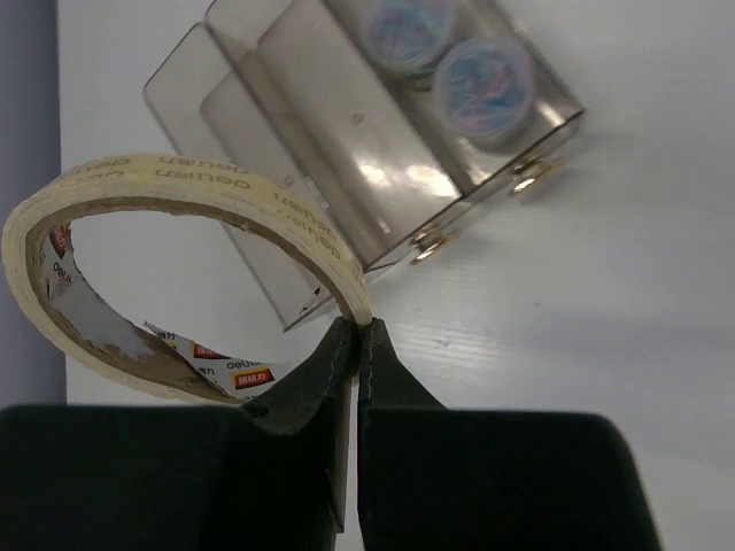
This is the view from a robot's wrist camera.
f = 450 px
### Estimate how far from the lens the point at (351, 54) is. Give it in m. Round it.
0.35

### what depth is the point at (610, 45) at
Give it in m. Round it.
0.29

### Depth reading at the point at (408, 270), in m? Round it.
0.35

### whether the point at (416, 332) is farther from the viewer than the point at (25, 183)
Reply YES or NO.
NO

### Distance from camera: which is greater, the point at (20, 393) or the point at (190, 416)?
point at (20, 393)

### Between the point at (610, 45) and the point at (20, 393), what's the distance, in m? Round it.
0.67

